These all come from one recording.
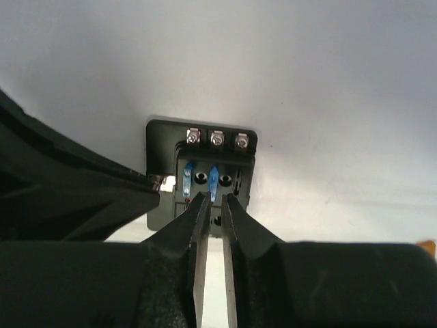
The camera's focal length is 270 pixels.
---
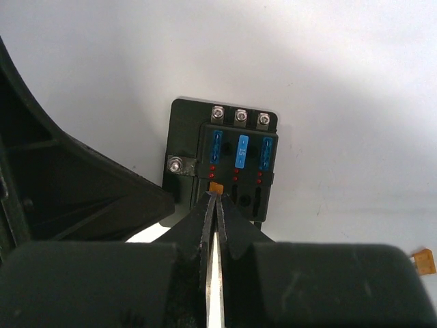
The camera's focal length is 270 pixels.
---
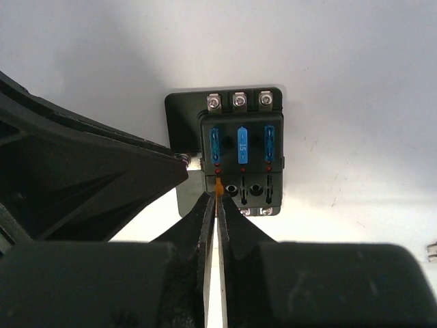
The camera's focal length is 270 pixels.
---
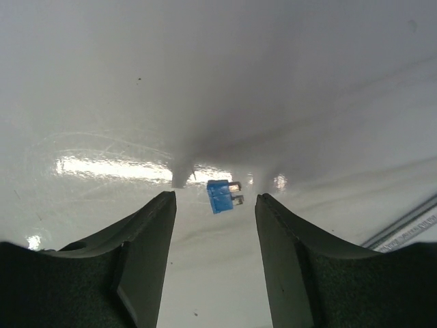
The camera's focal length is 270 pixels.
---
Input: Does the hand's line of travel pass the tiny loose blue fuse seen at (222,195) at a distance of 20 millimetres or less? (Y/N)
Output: Y.
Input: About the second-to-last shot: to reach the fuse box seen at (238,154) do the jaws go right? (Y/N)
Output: Y.
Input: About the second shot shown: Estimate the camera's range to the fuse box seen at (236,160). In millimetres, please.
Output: Approx. 167 millimetres.
